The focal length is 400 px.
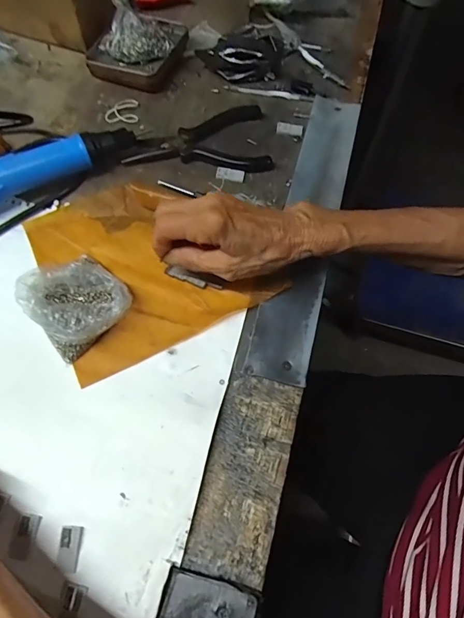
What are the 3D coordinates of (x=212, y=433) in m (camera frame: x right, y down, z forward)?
(-0.015, 0.094, 0.304)

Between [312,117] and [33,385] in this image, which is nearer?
[33,385]

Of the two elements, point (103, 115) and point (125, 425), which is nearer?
point (125, 425)

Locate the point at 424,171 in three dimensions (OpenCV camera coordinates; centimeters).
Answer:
(65.3, -46.5, 137.0)

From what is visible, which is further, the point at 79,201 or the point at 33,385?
the point at 79,201

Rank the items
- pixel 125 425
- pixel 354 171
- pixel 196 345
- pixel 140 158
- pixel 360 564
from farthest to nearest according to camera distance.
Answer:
pixel 354 171
pixel 140 158
pixel 360 564
pixel 196 345
pixel 125 425

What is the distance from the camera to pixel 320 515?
41.3 centimetres

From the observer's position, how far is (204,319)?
1.144 feet

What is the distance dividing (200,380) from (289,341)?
0.079 metres

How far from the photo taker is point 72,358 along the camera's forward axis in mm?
334

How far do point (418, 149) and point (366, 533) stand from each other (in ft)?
4.205

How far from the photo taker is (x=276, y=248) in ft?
0.999

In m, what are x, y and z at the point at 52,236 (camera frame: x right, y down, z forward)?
(-0.173, -0.070, 0.389)

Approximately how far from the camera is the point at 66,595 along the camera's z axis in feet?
0.858

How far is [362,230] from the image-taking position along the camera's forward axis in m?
0.319

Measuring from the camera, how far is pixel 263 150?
44.5 centimetres

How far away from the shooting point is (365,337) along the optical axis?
3.454ft

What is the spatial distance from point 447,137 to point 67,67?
1191mm

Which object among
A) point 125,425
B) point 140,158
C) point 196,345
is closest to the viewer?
point 125,425

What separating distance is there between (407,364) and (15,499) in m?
0.944

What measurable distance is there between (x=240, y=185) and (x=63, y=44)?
1.080 feet

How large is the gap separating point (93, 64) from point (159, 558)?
52.4 centimetres

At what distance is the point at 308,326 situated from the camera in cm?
33.7
